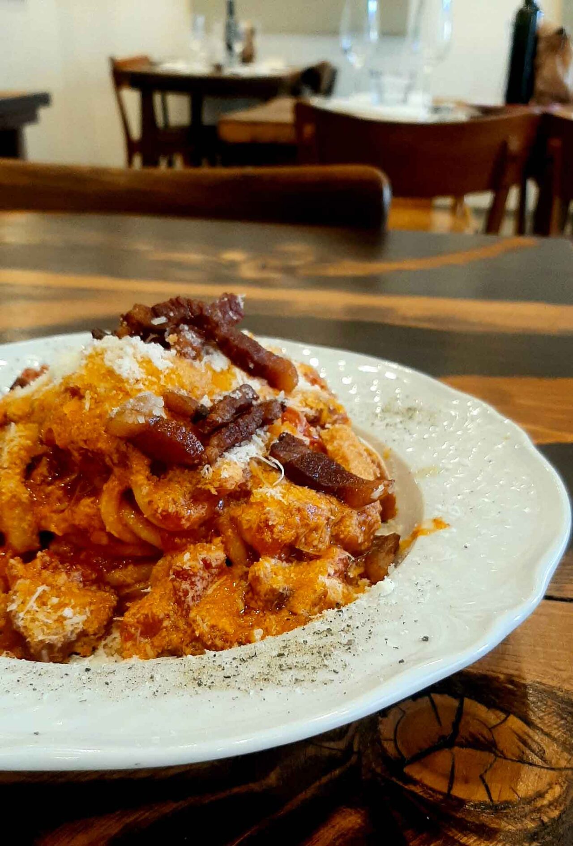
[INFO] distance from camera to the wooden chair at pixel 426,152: 215.6 centimeters
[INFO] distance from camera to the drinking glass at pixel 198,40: 419.5 centimeters
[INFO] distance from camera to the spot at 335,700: 119.9 centimeters
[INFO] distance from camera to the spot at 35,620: 129.2 centimeters
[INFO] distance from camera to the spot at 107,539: 133.5 centimeters
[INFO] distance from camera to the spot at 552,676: 127.3 centimeters
